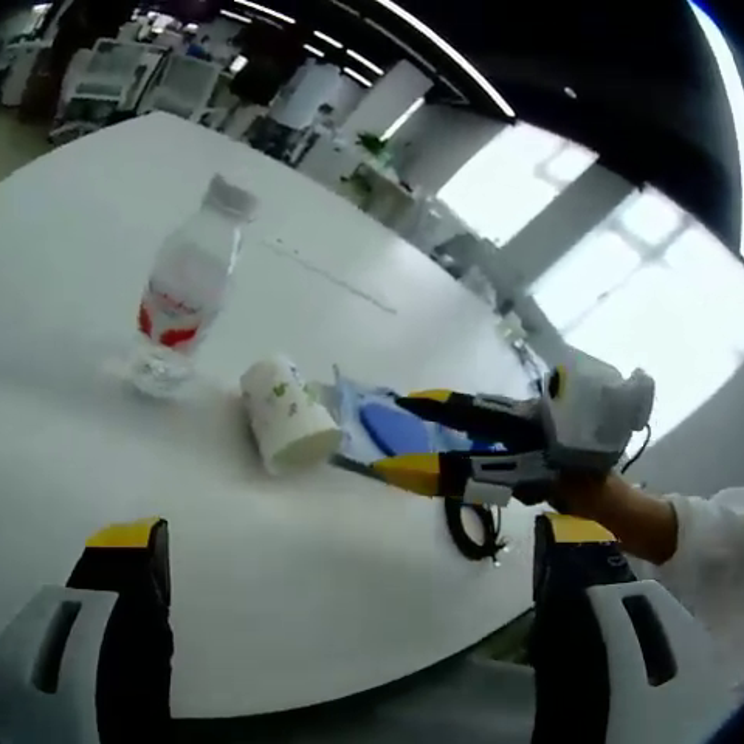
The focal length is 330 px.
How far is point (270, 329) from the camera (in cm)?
37.2
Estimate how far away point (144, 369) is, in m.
0.213
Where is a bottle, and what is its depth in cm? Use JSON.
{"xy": [196, 256], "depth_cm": 15.7}
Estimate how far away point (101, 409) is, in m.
0.198
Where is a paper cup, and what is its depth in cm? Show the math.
Position in the image: (296, 433)
Endpoints: (252, 425), (318, 403)
Size in the image = sqrt((318 - 252)**2 + (425 - 403)**2) = 70 px
Real size ~ 5.4 cm
Distance = focal length * real size / size in the image = 330 * 5.4 / 70 = 25.5 cm
